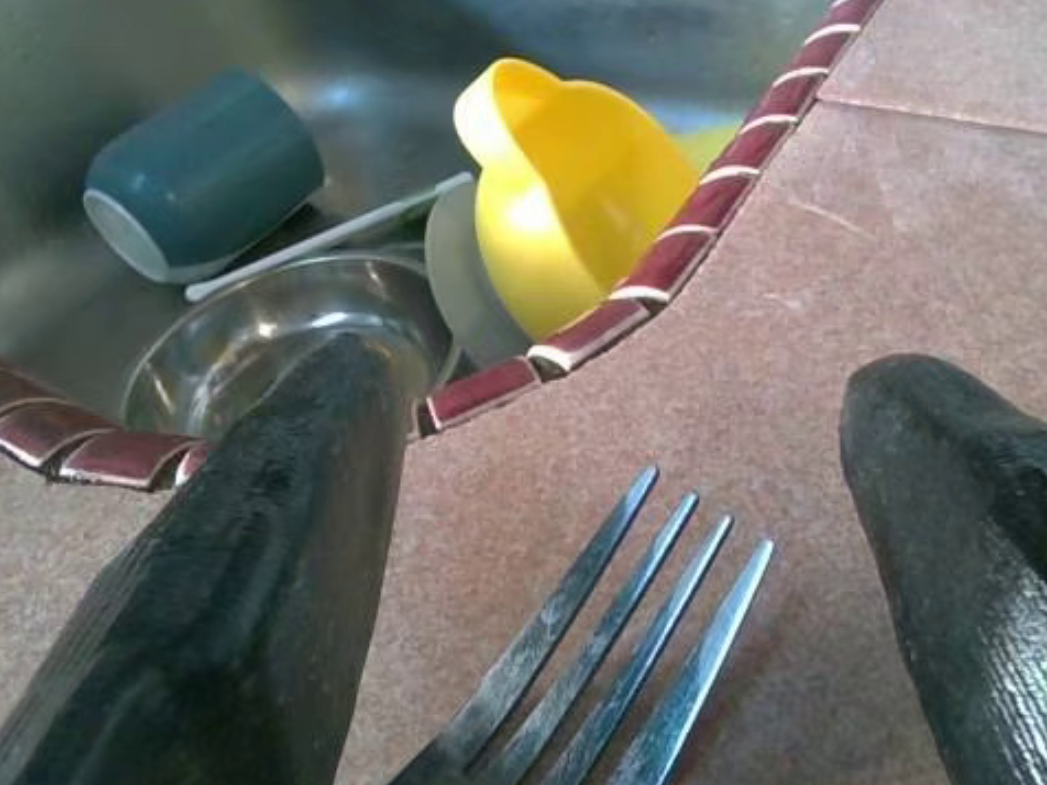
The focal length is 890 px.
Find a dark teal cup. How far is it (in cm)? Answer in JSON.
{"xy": [203, 170], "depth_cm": 41.6}
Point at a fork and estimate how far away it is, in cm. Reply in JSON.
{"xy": [612, 715], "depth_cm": 9.7}
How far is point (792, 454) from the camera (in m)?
0.12
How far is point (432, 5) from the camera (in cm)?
47.1
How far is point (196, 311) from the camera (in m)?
0.38
